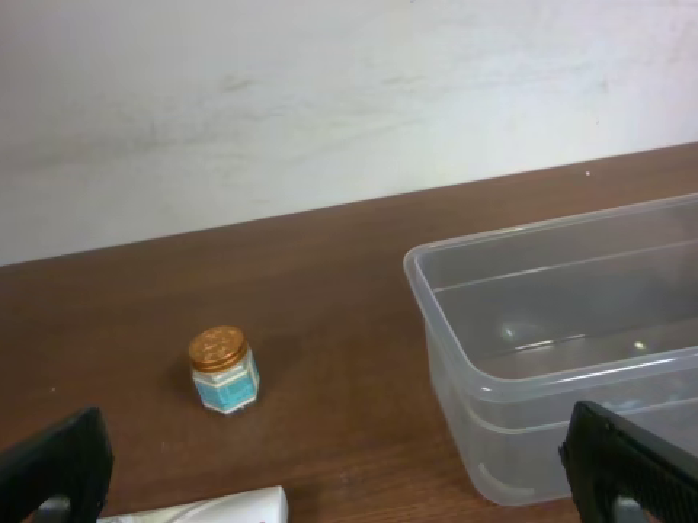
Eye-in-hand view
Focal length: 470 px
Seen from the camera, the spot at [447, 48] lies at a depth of 553 millimetres.
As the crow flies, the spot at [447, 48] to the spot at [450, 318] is 369 millimetres.
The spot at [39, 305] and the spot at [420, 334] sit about 409 millimetres from each other.
